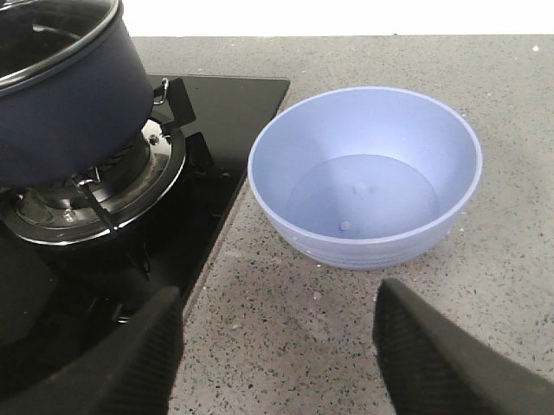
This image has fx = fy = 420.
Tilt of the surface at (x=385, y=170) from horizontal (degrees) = 28 degrees
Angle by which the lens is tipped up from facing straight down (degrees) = 42 degrees
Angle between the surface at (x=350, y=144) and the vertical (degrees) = 20 degrees
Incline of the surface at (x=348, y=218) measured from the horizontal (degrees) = 4 degrees
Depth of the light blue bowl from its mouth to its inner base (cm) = 6.6 cm
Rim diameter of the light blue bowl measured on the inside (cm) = 14.1 cm
